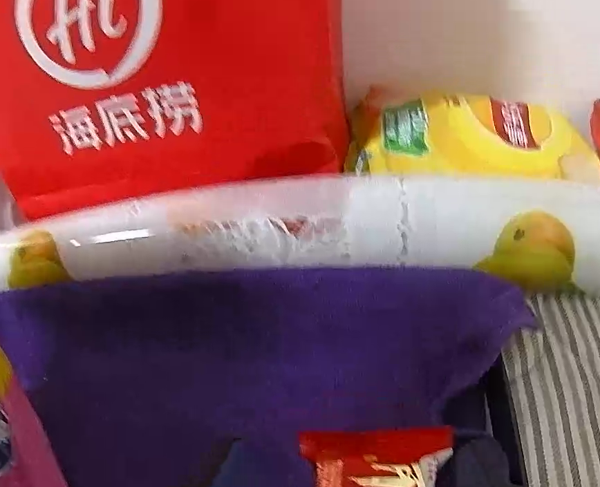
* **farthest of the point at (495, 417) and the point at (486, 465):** the point at (495, 417)
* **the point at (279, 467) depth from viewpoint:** 5.8 inches
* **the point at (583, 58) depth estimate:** 10.0 inches
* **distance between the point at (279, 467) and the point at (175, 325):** 3.2 inches
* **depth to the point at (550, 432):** 5.8 inches
